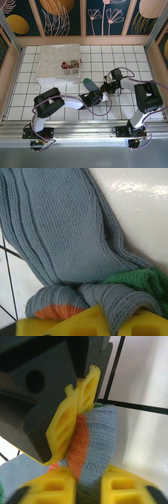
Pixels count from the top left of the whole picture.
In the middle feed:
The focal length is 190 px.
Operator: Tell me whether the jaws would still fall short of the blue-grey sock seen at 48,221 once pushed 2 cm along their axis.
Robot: Yes
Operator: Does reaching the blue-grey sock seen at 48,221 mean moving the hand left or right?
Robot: It's left for the blue-grey sock seen at 48,221.
